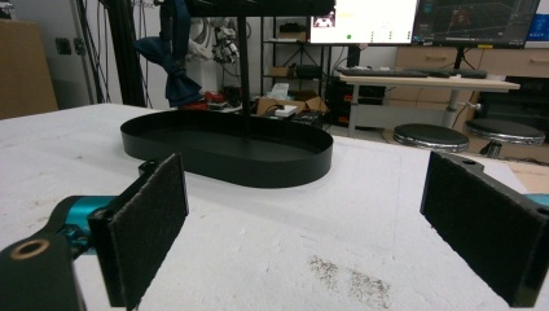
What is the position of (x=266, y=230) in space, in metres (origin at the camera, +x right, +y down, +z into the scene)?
(-0.006, 0.058, 0.219)

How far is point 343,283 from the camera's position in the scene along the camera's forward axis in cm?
17.0

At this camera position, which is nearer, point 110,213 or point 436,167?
point 110,213

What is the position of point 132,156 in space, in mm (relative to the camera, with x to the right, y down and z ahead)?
(-178, 1, 353)

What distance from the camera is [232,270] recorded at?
17.8 cm

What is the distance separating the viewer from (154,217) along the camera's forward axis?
7.4 cm

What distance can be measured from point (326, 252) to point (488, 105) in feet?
7.956

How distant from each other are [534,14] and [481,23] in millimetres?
200

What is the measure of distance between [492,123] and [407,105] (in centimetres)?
108.7

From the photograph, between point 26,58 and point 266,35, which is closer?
point 26,58

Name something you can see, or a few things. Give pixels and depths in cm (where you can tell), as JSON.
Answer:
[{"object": "blue bow tie", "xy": [172, 69]}, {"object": "black tray", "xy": [227, 158], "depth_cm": 28.2}]

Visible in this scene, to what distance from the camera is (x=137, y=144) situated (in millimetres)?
337

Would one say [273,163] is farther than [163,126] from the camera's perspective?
No

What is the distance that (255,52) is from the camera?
10.588ft

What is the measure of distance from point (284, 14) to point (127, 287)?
345mm

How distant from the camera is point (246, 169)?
0.914 ft

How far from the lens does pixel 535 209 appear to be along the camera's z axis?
60mm

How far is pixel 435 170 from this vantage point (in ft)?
0.296
